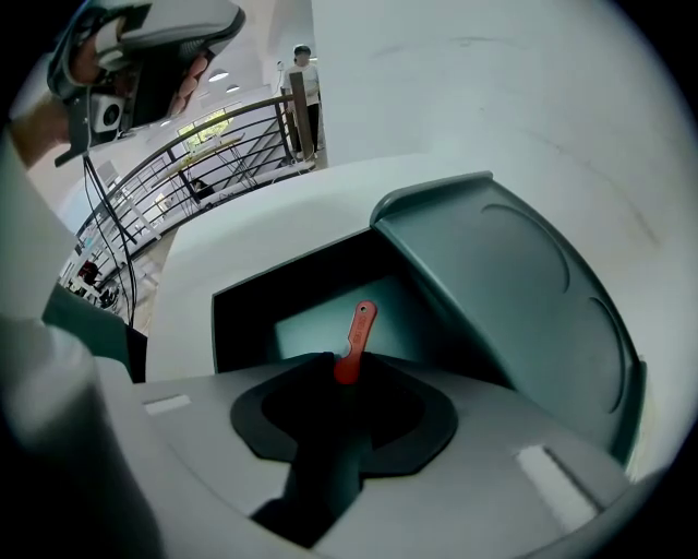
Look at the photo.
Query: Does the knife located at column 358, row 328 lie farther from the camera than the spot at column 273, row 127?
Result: No.
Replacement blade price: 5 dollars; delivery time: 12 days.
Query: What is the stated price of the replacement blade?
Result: 5 dollars
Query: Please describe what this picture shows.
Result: A gripper holds a small red tool above an open dark green container on a white surface, with another hand-held device, a railing and a standing person in the background.
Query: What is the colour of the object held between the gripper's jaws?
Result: The object is red.
